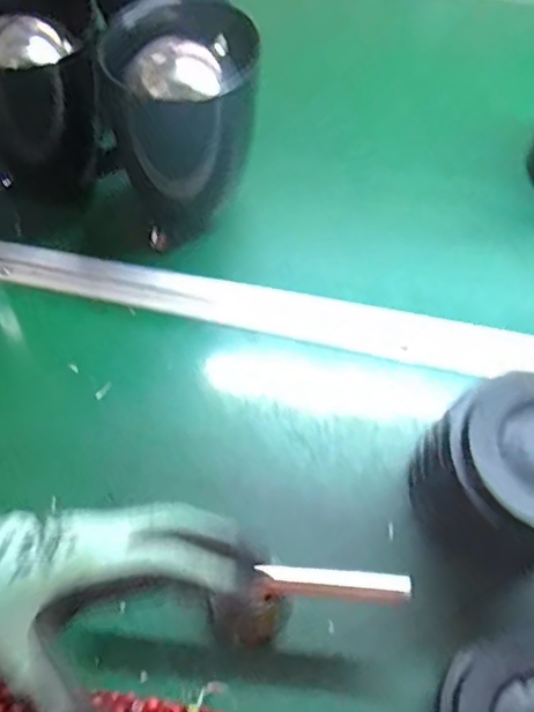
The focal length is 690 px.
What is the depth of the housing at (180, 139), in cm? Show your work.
Edge pixels: (169, 0), (169, 250)
True span: about 23.3 cm
Apparent span = 250 - 0 = 250 px
Distance = focal length * true span / apparent span = 690 * 23.3 / 250 = 64.3 cm
